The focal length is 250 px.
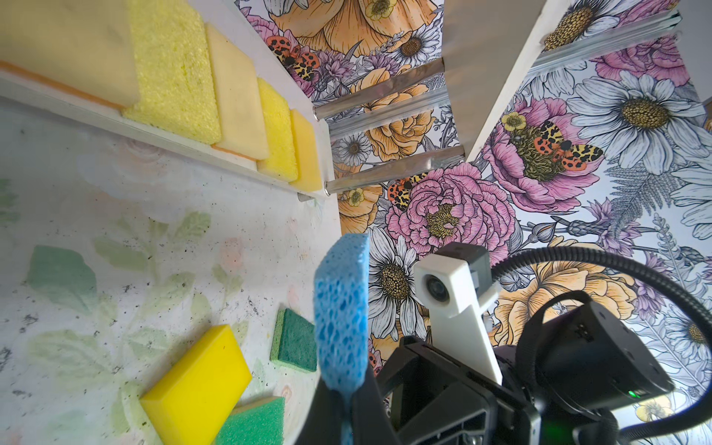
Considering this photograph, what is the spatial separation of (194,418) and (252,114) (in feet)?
0.930

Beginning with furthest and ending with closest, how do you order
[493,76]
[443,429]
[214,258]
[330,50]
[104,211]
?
1. [330,50]
2. [214,258]
3. [493,76]
4. [104,211]
5. [443,429]

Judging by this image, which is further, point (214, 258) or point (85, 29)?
point (214, 258)

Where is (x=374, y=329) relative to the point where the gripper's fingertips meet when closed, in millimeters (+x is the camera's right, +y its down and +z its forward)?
(80, 282, 681)

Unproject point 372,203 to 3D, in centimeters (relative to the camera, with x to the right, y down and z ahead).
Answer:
(7.9, -3.9, 84.1)

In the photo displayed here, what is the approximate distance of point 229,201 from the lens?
0.345 metres

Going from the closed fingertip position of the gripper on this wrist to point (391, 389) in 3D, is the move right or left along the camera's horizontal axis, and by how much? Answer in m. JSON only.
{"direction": "right", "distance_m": 0.029}

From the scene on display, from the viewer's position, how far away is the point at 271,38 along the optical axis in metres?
0.555

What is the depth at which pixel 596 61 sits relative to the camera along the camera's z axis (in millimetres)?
694

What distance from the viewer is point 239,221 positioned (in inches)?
14.01

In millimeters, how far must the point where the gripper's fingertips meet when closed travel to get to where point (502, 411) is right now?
122

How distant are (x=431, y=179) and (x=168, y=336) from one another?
73.5 centimetres

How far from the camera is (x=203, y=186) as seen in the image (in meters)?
0.308

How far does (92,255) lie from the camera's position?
19.5 centimetres

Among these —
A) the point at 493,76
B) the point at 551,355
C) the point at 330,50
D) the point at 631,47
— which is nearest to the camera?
the point at 551,355

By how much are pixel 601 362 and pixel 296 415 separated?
403mm

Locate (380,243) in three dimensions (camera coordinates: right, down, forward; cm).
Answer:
(10.4, 8.6, 81.1)

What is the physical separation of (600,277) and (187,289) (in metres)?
0.883

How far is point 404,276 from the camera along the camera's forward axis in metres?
0.772

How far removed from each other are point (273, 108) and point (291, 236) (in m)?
0.226

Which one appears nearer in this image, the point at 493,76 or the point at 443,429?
the point at 443,429

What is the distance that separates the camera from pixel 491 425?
0.475ft

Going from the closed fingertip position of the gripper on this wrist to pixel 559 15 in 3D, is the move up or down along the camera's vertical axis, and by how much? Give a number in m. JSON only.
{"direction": "up", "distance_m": 0.161}

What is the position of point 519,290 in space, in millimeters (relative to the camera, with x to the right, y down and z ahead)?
(463, 191, 674)

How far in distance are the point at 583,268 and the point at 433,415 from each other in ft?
2.452

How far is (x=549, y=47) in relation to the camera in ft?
2.309

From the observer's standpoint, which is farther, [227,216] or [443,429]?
[227,216]
